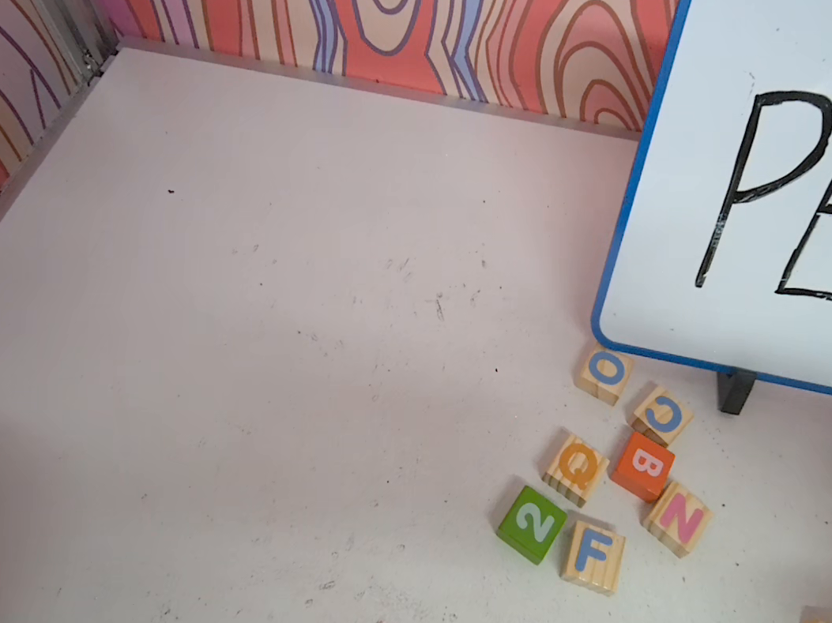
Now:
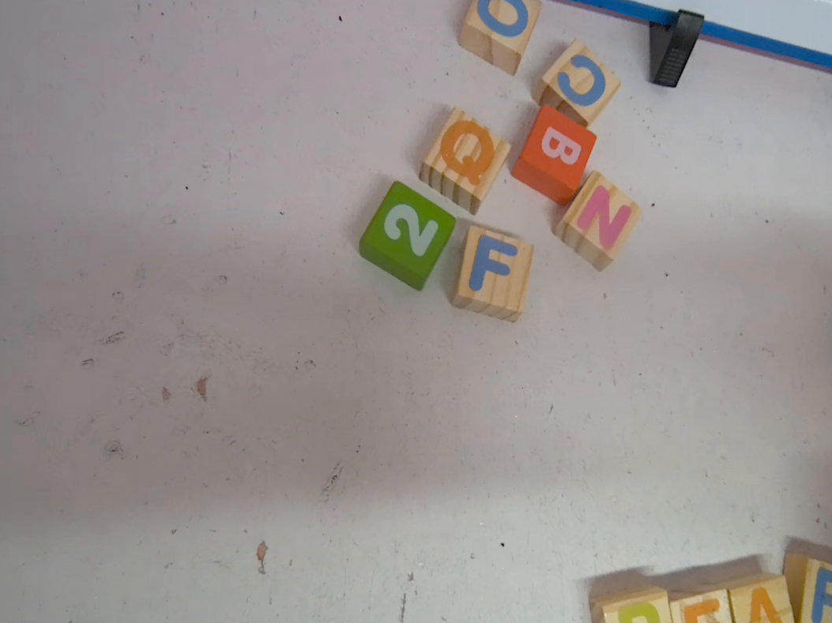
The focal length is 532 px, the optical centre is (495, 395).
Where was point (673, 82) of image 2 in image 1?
[737, 411]
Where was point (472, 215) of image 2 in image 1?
[579, 508]
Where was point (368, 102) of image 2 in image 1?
[510, 425]
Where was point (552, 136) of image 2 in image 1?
[640, 455]
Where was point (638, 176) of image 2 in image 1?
[711, 483]
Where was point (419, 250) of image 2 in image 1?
[540, 537]
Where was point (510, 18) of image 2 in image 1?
[611, 372]
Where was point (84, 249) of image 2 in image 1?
[320, 521]
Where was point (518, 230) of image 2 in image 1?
[614, 523]
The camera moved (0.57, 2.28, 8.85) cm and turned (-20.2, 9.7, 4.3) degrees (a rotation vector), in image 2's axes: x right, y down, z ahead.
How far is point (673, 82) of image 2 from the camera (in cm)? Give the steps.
Same point in image 1: (737, 411)
Lens distortion: small, but non-square pixels can throw off triangulation
Depth ≈ 27.3 cm
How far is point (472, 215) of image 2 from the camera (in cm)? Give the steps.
Same point in image 1: (579, 508)
Lens distortion: small, but non-square pixels can throw off triangulation
Depth ≈ 24.1 cm
